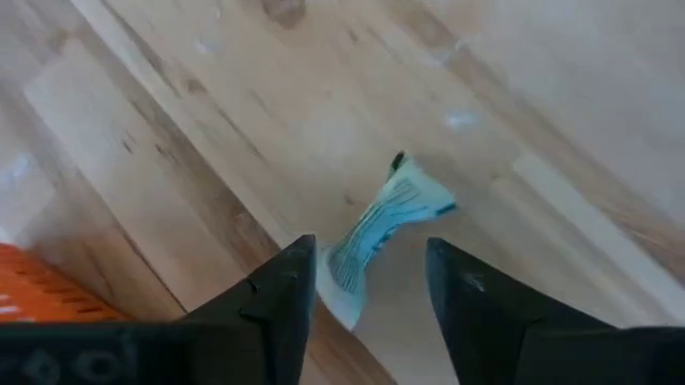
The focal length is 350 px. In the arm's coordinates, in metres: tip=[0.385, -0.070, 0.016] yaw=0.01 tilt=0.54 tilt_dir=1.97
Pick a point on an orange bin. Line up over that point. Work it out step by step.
Orange bin: at (41, 297)
Going straight down, the gripper lands at: (380, 256)
Offset right in the image ≈ -0.121 m
Offset up in the image ≈ -0.014 m
Image right, in the arm's axes = (cos(yaw), sin(yaw)) = (cos(0.01), sin(0.01)) = (1.000, 0.010)
Image up, in the arm's axes = (-sin(yaw), cos(yaw)) = (-0.010, 1.000)
Move = offset right · image right + offset up · image up = -0.121 · (1.000, 0.010) + (-0.014) · (-0.010, 1.000) = (-0.121, -0.015) m
New position = tip + move = (0.385, -0.070) + (-0.121, -0.015) = (0.264, -0.085) m
Distance to move = √((-0.121)² + (-0.015)²) = 0.122 m
Lined up before the move (within 0.02 m)? 0.122 ≥ 0.02, so no
